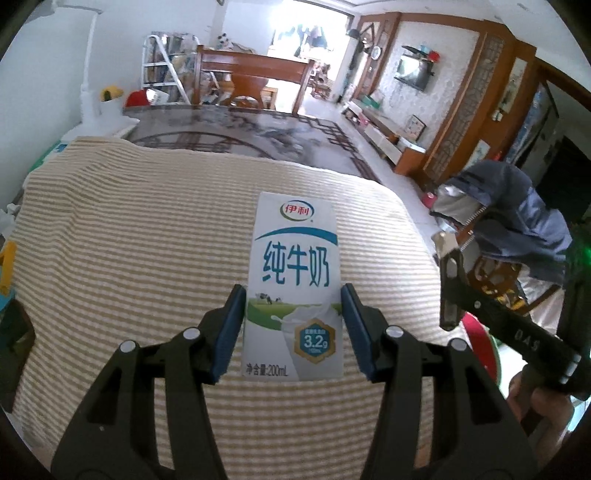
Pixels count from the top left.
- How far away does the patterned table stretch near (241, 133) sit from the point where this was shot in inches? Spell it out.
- Twenty-one inches
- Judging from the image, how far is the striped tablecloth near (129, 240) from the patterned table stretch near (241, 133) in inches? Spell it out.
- Fifteen inches
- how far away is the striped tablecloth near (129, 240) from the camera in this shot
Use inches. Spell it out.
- Ten inches
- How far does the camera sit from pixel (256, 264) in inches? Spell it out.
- Four inches
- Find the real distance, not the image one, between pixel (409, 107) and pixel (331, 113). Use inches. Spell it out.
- Fifty-eight inches
